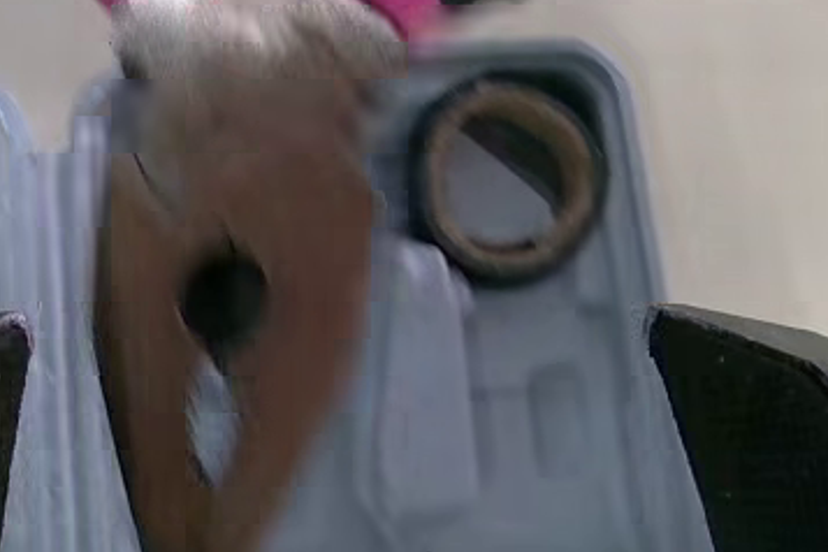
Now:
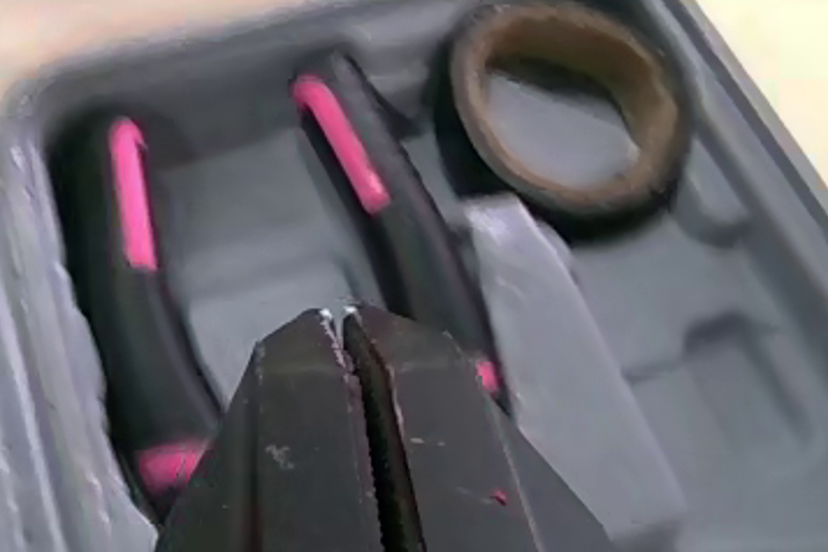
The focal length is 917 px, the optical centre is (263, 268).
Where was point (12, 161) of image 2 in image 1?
[81, 141]
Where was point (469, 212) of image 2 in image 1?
[402, 249]
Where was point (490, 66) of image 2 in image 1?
[462, 132]
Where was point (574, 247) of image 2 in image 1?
[475, 290]
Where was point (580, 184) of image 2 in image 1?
[492, 246]
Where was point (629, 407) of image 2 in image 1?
[468, 419]
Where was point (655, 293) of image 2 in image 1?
[521, 339]
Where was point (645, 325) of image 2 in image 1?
[505, 361]
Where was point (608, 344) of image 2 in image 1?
[473, 368]
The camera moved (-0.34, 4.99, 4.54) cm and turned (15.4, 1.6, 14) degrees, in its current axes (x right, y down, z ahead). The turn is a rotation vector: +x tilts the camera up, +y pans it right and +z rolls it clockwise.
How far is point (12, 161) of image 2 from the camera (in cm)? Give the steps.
In image 1: (81, 141)
Lens distortion: small
Without the rotation = (81, 141) rotated by (-15.4, -1.6, -14) degrees = (58, 438)
Parallax in y = 438 - 161 = 277 px
Pixels from centre = 438 - 268 = 170 px
Depth = (focal length · move down - pixels from centre · move ahead) / parallax = (917 · 4.99 - 170 · 4.54) / 277 = (4575.83 - 771.8) / 277 = 3804.03 / 277 = 13.7 cm
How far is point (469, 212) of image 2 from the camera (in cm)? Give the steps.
In image 1: (402, 249)
Lens distortion: small
Without the rotation = (402, 249) rotated by (-15.4, -1.6, -14) degrees = (401, 466)
Parallax in y = 466 - 212 = 254 px
Pixels from centre = 466 - 268 = 198 px
Depth = (focal length · move down - pixels from centre · move ahead) / parallax = (917 · 4.99 - 198 · 4.54) / 254 = (4575.83 - 898.92) / 254 = 3676.91 / 254 = 14.5 cm
